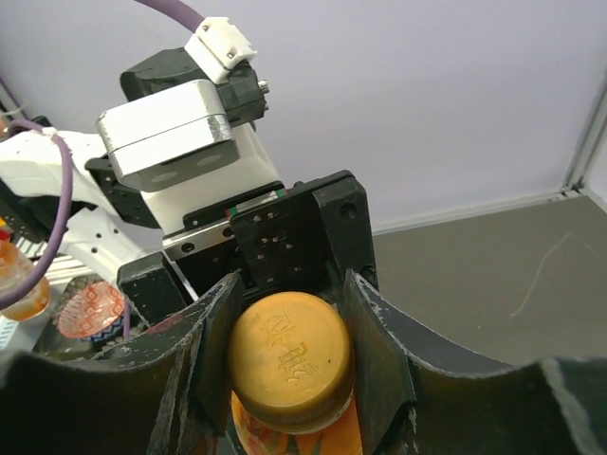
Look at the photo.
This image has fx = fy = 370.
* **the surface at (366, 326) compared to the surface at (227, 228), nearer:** the surface at (366, 326)
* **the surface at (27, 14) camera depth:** 0.520 m
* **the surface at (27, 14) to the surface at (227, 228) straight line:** 0.582 m
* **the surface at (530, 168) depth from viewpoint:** 0.787 m
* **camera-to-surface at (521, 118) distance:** 0.704 m
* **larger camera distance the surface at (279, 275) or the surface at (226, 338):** the surface at (279, 275)
